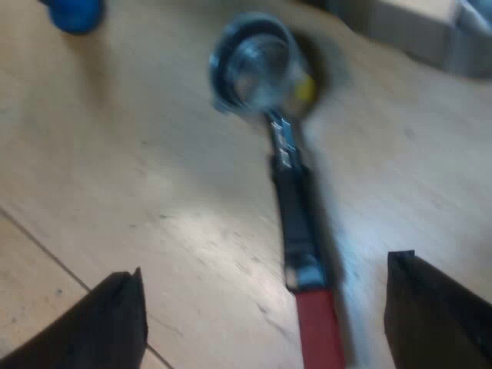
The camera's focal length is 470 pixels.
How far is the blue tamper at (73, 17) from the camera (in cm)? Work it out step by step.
True size ≈ 4.0 cm
Edges: (50, 17), (102, 17)
Apparent size = 102 - 50 = 52 px
Distance from the camera = focal length * true size / apparent size = 470 * 4.0 / 52 = 36.2 cm
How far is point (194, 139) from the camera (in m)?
0.337
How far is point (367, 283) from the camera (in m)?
0.280
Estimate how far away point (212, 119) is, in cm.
33.2
